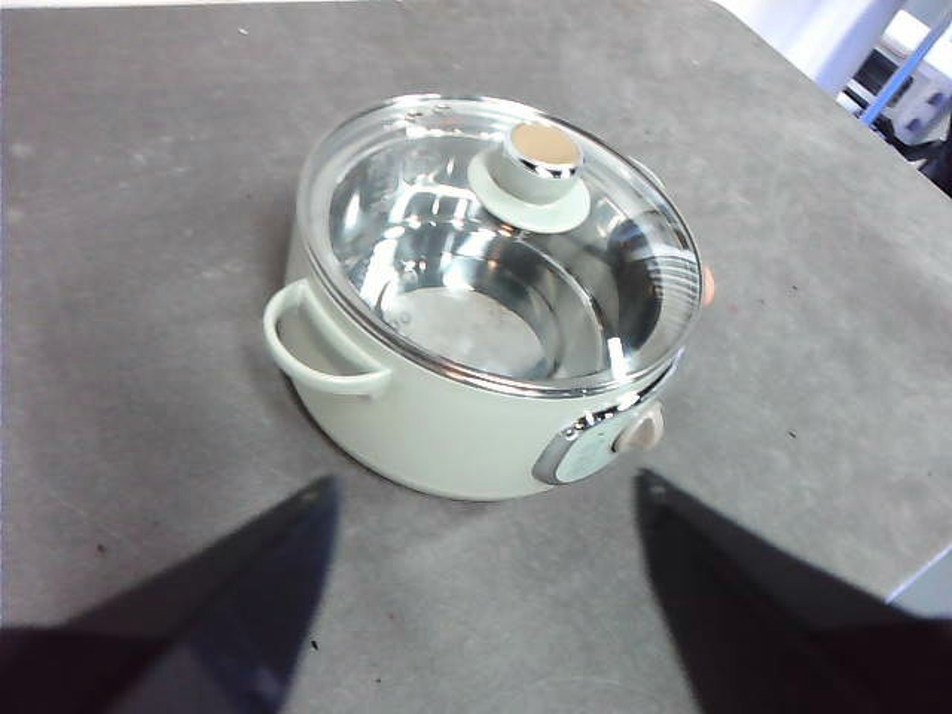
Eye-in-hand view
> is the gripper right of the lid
No.
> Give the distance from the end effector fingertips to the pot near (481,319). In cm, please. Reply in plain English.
38.1 cm.
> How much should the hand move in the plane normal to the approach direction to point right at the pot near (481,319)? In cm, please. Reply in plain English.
Move the gripper 0.4 cm left and 7.9 cm down.
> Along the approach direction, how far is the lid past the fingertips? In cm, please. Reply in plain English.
The lid: 38.4 cm.
